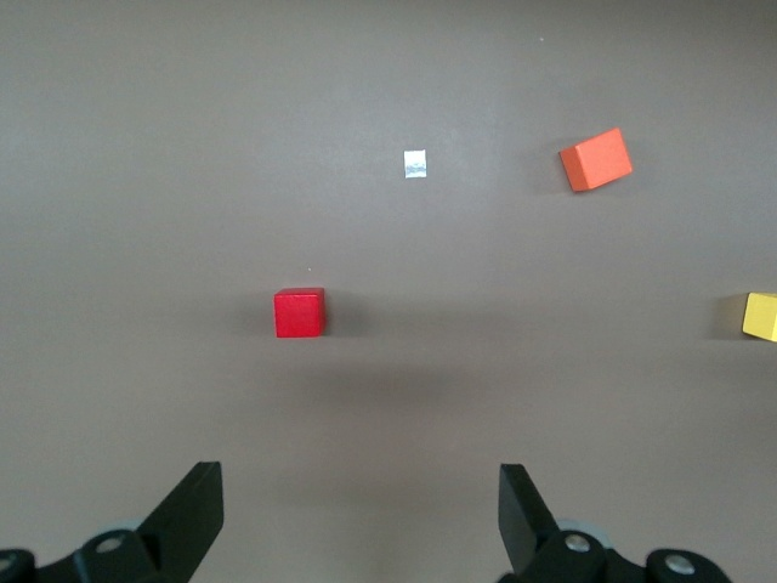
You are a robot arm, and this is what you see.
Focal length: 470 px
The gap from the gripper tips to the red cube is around thirty-six centimetres.
